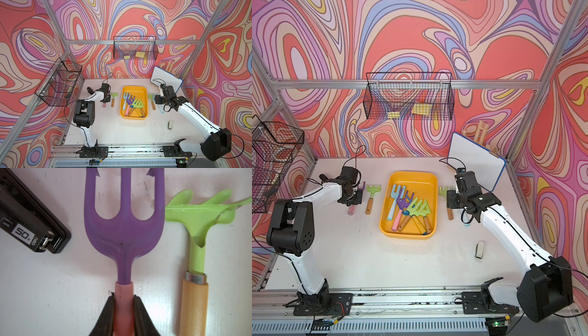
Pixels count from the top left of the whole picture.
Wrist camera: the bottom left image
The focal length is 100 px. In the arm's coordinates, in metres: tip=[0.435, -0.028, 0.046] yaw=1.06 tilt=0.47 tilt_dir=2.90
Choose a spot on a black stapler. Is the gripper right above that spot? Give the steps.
Black stapler: pixel (22, 216)
Going straight down, the gripper lands at: (123, 302)
Gap right in the image ~ -0.104 m
Gap up in the image ~ 0.081 m
Image right, in the arm's axes = (cos(yaw), sin(yaw)) = (cos(1.06), sin(1.06)) = (0.489, 0.872)
Image up, in the arm's axes = (-sin(yaw), cos(yaw)) = (-0.872, 0.489)
Move = gap right * image right + gap up * image up = -0.104 * (0.489, 0.872) + 0.081 * (-0.872, 0.489) = (-0.121, -0.051) m
Target = tip + move = (0.435, -0.028) + (-0.121, -0.051) = (0.314, -0.079) m
Distance to move = sqrt((-0.121)**2 + (-0.051)**2) = 0.131 m
Lined up (within 0.02 m)? 0.131 >= 0.02, so no
